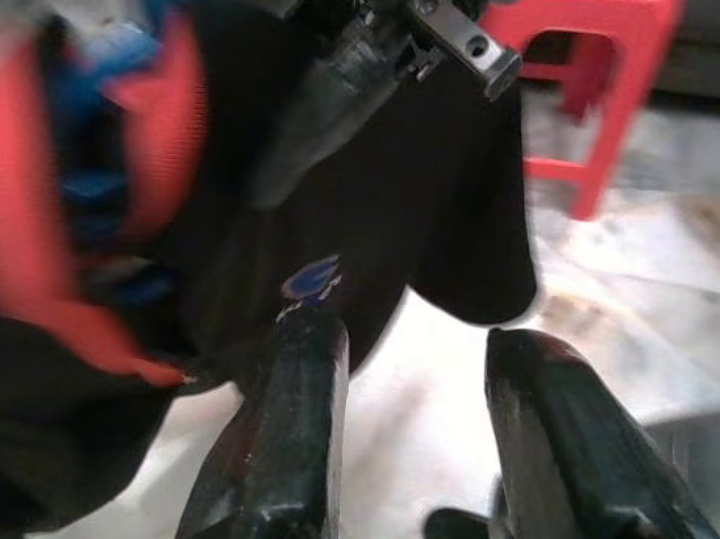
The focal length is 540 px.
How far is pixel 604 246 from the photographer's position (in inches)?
40.86

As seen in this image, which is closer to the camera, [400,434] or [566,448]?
[566,448]

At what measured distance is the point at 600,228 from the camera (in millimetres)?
1065

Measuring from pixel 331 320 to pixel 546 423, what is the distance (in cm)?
3.6

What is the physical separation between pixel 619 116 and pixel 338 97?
2.701 ft

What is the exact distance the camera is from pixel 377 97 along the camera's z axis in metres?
0.186

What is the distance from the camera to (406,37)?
0.598 ft

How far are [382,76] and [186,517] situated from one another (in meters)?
0.157

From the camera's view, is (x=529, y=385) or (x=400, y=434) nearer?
(x=529, y=385)

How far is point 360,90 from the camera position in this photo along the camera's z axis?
0.182 meters

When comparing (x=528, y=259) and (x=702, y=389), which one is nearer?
(x=528, y=259)

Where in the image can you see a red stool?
(599, 50)

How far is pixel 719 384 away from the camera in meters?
0.869

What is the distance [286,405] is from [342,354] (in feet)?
0.060

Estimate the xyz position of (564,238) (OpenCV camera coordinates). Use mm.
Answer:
(407, -61, 1049)

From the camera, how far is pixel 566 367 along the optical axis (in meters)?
0.074

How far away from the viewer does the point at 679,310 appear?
3.118 ft

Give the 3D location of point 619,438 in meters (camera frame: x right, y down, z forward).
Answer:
(0.031, 0.020, 0.062)
